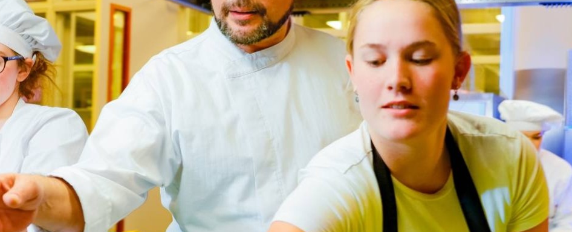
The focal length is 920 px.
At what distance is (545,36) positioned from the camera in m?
6.75

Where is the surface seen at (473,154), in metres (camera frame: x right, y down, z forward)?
(0.33, 0.07, 1.66)

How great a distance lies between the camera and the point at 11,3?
248cm

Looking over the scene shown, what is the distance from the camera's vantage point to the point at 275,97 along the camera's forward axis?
6.61ft

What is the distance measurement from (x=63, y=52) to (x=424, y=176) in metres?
6.98

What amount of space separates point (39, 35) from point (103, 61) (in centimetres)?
369

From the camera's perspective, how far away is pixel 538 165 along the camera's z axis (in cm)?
167

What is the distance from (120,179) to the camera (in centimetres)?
175

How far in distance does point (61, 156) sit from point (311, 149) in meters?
0.65

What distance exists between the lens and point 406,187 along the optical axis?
156 cm

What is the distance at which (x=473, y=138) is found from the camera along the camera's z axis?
66.2 inches

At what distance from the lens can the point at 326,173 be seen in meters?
1.45

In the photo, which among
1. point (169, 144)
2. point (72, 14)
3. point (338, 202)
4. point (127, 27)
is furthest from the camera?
point (72, 14)

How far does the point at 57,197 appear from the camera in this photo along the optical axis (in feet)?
5.11

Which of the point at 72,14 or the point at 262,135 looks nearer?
the point at 262,135

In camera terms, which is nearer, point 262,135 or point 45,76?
point 262,135

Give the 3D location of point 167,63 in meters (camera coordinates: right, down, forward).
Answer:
(-0.26, -0.12, 2.02)

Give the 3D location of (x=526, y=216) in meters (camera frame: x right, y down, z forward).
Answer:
(0.43, 0.18, 1.67)

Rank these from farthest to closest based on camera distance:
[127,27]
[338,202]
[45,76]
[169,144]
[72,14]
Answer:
1. [72,14]
2. [127,27]
3. [45,76]
4. [169,144]
5. [338,202]

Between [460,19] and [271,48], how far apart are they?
55 centimetres

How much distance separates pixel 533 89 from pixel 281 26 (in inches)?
196

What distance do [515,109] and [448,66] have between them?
167 inches
